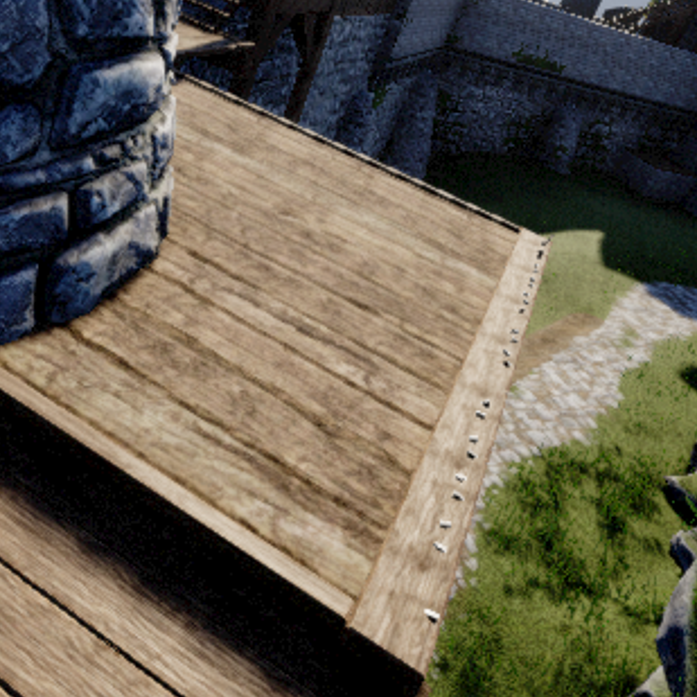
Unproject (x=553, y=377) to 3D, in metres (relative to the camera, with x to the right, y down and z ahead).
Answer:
(4.55, 0.46, 17.41)

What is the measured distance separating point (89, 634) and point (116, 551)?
0.36 meters

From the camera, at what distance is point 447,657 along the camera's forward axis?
10.6 metres

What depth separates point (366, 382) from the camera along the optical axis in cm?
416

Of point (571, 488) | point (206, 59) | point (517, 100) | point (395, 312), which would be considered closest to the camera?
point (395, 312)

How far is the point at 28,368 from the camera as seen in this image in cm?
323

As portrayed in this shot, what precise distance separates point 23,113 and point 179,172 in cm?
249

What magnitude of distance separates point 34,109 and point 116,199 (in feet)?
2.33

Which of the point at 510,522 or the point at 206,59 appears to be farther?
the point at 510,522

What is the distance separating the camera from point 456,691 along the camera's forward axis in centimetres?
1025

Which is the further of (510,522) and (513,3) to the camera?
(513,3)

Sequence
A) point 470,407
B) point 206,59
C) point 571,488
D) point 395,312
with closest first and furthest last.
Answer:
point 470,407 → point 395,312 → point 206,59 → point 571,488

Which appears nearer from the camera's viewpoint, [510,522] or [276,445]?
[276,445]

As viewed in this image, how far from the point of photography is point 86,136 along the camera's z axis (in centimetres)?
342

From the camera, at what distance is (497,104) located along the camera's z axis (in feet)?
106

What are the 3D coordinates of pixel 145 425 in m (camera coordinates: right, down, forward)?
(-0.92, 0.32, 3.25)

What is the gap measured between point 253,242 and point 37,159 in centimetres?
199

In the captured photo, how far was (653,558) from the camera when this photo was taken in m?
13.4

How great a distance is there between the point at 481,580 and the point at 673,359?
11577mm

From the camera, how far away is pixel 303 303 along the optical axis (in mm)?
4587

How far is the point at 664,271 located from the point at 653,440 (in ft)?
39.7

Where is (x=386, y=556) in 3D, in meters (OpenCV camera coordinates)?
(0.13, 0.80, 3.17)

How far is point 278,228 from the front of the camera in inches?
210
